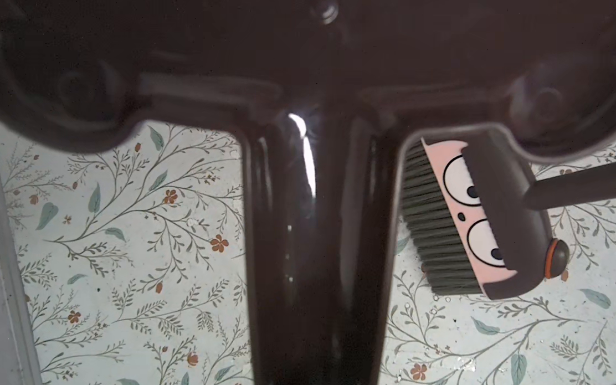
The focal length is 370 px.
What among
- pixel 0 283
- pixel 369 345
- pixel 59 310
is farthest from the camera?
pixel 0 283

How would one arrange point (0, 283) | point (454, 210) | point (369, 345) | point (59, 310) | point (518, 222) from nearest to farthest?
point (369, 345) → point (518, 222) → point (454, 210) → point (59, 310) → point (0, 283)

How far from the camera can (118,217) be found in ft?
1.396

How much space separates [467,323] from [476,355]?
3.0cm

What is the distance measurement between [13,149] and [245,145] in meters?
0.512

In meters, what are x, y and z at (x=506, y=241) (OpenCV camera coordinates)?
(0.153, 0.036, 0.283)

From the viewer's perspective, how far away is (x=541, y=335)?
0.355m

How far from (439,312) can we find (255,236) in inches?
13.55

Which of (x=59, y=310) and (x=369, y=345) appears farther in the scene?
(x=59, y=310)

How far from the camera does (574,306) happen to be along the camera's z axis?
35.5 cm

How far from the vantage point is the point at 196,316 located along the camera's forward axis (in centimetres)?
39.9

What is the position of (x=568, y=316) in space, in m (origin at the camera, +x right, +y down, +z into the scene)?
(0.254, 0.113, 0.354)

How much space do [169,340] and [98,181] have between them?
0.188 metres

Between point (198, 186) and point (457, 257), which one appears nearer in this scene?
point (457, 257)

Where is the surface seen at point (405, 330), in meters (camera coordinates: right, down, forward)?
(0.098, 0.132, 0.371)

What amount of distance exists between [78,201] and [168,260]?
0.127 meters

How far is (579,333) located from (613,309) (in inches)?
1.54

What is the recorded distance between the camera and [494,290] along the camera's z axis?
0.302 meters

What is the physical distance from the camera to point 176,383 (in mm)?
391

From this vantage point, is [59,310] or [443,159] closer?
[443,159]

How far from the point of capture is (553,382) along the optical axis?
0.348m

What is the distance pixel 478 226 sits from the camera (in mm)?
291

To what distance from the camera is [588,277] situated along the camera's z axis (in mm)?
357
